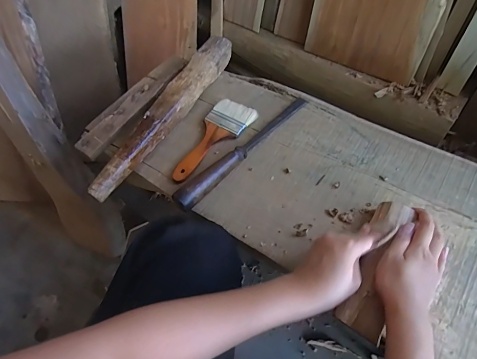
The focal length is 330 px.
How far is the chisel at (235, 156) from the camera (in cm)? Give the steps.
Edge pixels: (180, 207), (298, 98)
Physical size across the line of sight ≈ 26.6 cm
Apparent size = √((298 − 180)² + (207 − 98)²) = 161 px
Distance = focal length × physical size ÷ apparent size = 330 × 26.6 ÷ 161 = 54.5 cm
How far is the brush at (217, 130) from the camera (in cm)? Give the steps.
Edge pixels: (173, 180), (249, 107)
Physical size across the line of sight ≈ 18.1 cm
Apparent size = √((249 − 173)² + (180 − 107)²) = 105 px
Distance = focal length × physical size ÷ apparent size = 330 × 18.1 ÷ 105 = 56.9 cm
